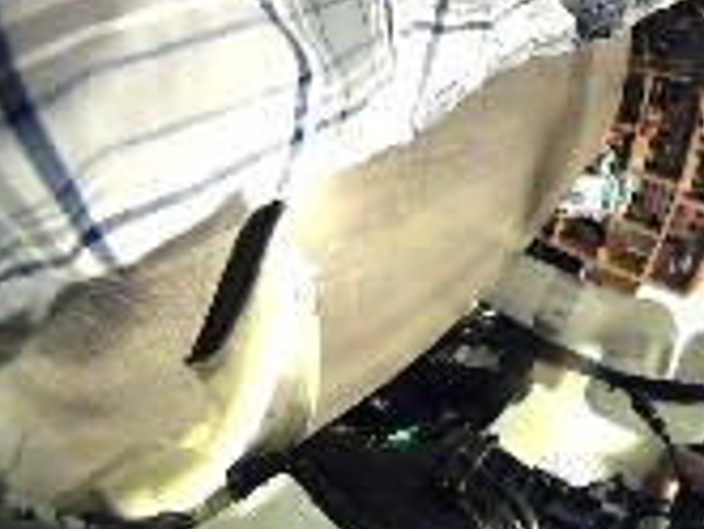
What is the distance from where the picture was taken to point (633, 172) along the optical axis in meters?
1.686

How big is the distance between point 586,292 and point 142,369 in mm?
491

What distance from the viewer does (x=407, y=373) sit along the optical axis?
51.3 cm

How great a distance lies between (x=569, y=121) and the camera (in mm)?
306

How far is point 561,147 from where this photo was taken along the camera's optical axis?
317mm

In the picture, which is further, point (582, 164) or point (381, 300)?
point (582, 164)

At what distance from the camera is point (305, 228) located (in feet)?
0.437

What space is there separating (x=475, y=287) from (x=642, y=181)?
2.357 meters

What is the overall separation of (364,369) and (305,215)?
0.491 ft

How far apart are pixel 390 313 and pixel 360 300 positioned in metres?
0.039

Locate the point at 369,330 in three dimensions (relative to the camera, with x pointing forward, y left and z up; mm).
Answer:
(214, -10, -42)

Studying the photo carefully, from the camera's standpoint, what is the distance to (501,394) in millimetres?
489

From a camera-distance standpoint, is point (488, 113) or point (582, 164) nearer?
point (488, 113)

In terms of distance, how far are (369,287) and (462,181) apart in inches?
3.45

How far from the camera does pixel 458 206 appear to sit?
20.7cm

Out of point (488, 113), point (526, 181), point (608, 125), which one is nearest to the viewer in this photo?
point (488, 113)

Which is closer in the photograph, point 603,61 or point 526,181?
point 526,181

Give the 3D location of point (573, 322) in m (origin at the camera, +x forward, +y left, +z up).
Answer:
(0.404, -0.289, -0.103)

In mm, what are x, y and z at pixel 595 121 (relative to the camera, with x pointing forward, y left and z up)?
(409, -401, 192)

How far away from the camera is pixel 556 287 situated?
1.401 feet

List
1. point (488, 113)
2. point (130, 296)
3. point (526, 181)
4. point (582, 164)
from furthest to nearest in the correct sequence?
point (582, 164), point (526, 181), point (488, 113), point (130, 296)

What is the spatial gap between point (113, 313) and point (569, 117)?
0.425 meters

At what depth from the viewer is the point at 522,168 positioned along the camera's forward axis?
257 millimetres
